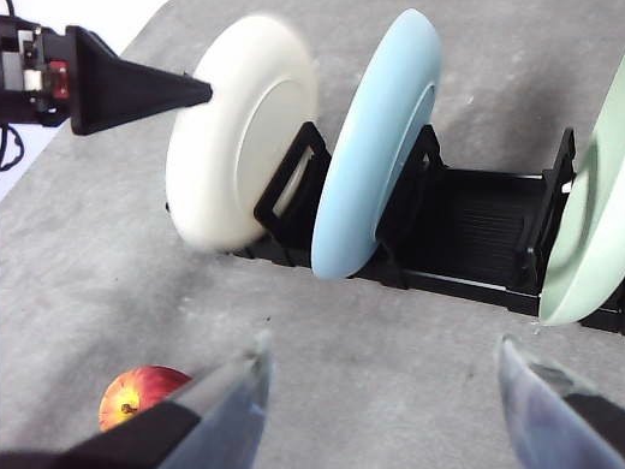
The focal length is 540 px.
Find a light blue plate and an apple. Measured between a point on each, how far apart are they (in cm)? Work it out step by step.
Light blue plate: at (392, 104), depth ≈ 30.5 cm
Apple: at (141, 386), depth ≈ 40.1 cm
Offset across the image ≈ 26.0 cm
Depth offset = 40.1 − 30.5 = 9.6 cm
Straight-line distance = √(offset across the image² + depth offset²) = √(26.0² + 9.6²) = 27.7 cm
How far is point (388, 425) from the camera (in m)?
0.38
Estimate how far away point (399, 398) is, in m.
0.39
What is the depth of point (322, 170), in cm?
52.5
